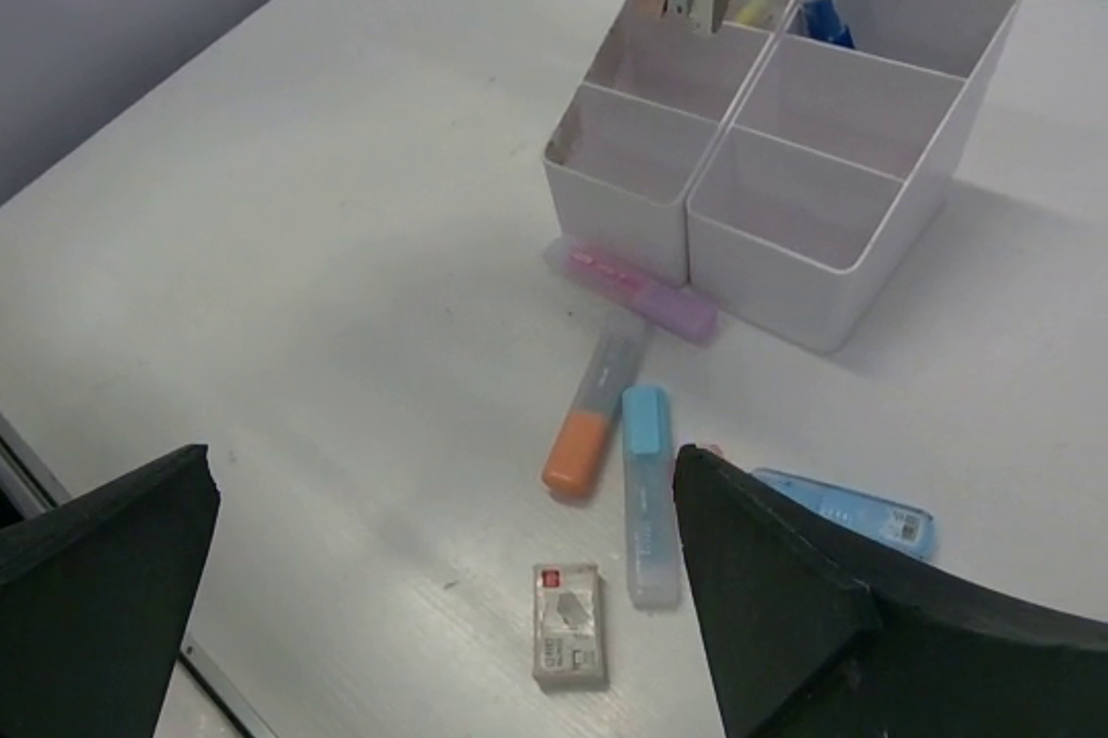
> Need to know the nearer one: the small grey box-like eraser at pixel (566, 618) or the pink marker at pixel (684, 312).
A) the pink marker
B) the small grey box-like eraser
B)
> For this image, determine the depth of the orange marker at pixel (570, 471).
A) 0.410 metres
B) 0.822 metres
A)
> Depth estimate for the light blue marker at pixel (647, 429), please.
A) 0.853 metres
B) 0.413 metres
B)
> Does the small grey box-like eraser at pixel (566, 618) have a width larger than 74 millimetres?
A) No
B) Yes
A)
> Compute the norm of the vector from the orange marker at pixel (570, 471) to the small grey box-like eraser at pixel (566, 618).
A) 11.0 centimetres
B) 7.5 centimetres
B)
